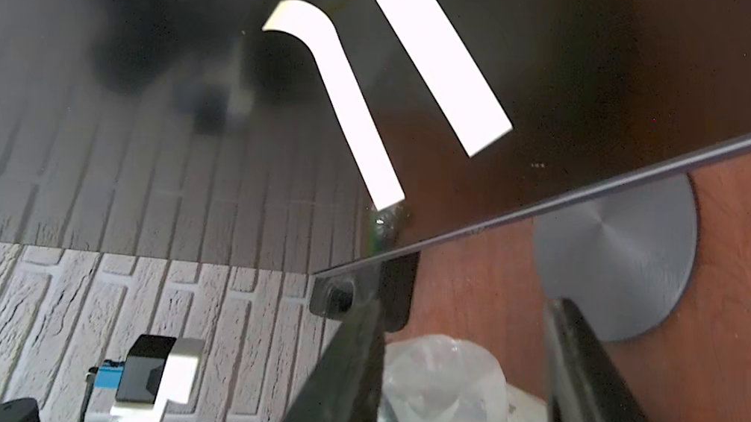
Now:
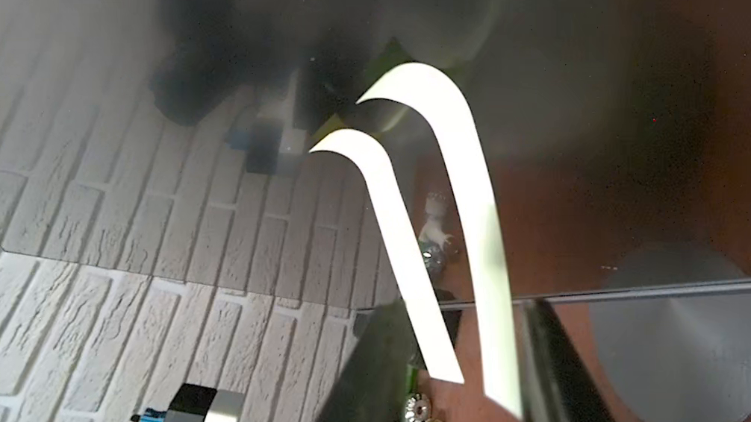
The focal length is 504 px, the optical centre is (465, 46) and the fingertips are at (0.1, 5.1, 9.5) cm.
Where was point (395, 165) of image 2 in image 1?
[344, 43]
